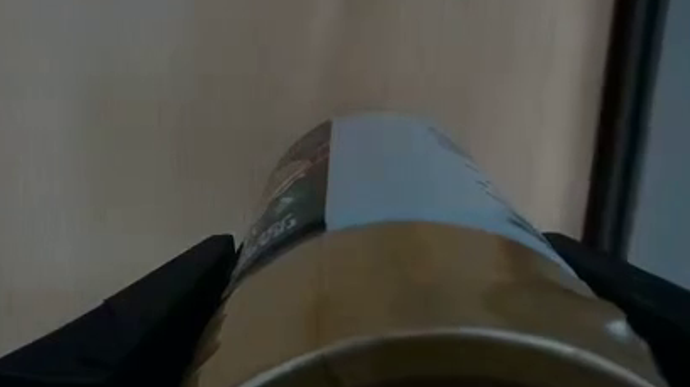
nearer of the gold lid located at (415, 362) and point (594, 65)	the gold lid located at (415, 362)
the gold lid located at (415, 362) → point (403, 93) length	261 millimeters
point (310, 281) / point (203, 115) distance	237 millimeters
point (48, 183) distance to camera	286 millimeters
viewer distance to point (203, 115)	289 millimeters
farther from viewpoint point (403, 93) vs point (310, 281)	point (403, 93)
